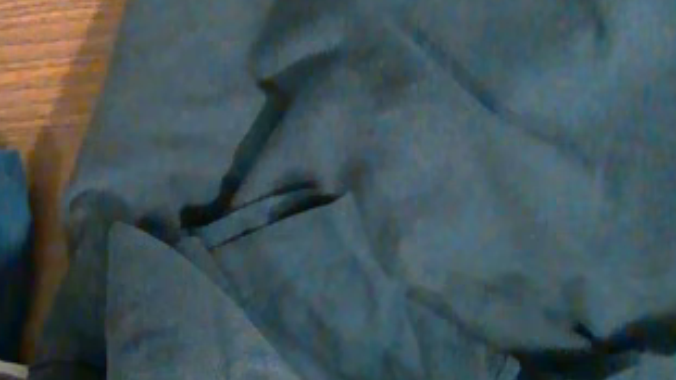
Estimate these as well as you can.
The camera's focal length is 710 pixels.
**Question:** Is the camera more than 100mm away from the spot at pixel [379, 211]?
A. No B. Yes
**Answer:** B

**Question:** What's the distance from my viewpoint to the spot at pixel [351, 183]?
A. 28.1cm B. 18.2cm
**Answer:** A

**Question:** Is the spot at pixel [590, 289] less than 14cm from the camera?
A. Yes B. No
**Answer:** B

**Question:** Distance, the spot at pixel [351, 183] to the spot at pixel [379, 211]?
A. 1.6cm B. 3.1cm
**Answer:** A

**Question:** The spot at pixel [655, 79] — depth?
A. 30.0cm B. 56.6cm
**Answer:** A

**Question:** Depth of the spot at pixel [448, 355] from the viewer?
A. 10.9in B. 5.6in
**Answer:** A

